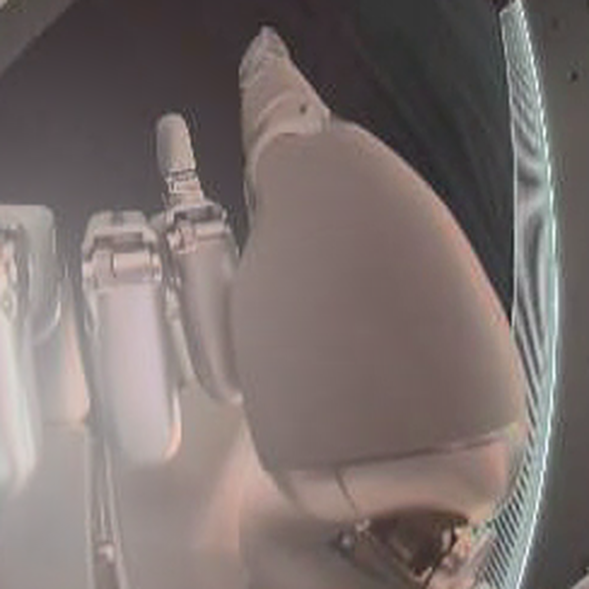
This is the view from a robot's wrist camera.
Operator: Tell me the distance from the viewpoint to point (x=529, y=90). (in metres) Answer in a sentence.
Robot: The depth is 1.53 meters.
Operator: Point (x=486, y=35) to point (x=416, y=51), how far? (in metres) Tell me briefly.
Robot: Close to 1.06 meters.
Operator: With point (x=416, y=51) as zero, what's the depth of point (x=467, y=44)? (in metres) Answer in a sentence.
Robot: Point (x=467, y=44) sits 0.30 meters further back.
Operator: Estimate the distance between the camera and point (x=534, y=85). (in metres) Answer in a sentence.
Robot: The depth is 1.51 meters.
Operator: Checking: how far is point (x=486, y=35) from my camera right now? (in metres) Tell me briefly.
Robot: 1.56 meters.
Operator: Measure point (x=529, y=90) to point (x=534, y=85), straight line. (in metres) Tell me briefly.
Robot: 0.04 meters or so.
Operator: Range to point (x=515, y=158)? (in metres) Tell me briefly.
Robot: 1.52 meters from the camera.
